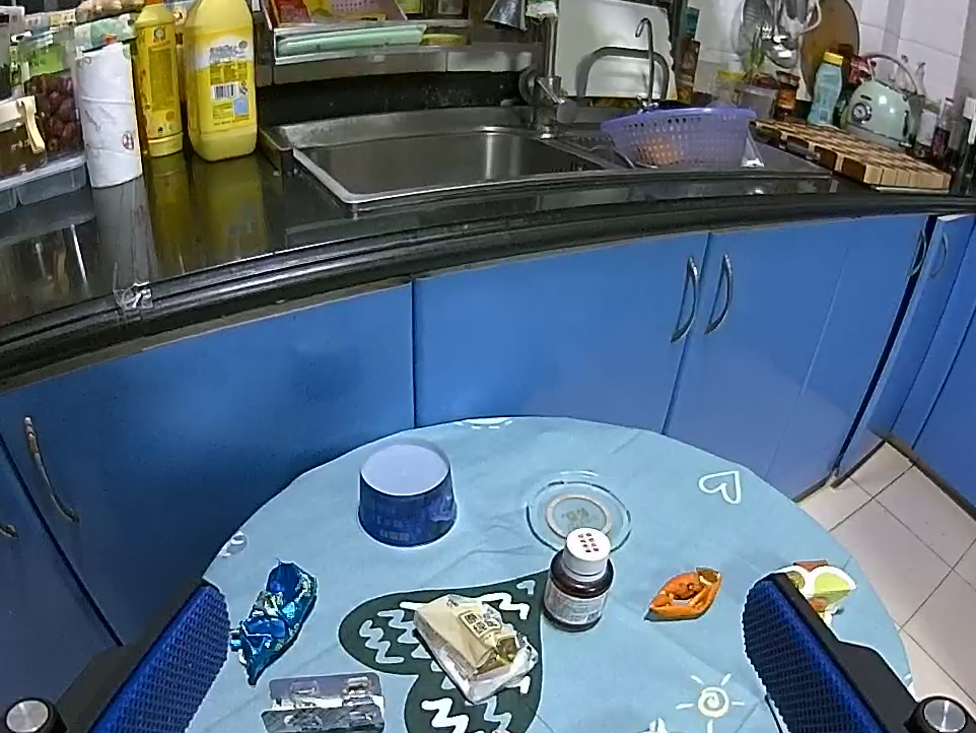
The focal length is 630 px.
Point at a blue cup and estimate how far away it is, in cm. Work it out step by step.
Location: (407, 494)
Edges: (407, 443), (407, 547)
Apparent span = 547 - 443 = 104 px
Actual span ≈ 8.2 cm
Depth = focal length · actual span / apparent span = 630 · 8.2 / 104 = 49.7 cm
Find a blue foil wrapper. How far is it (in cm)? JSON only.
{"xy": [275, 618], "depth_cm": 39.1}
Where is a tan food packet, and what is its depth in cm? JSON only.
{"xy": [478, 644], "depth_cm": 37.9}
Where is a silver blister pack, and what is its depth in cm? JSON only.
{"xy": [326, 708], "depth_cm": 35.0}
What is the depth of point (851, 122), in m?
1.30
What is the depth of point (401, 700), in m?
0.37
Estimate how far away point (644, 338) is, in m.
0.71
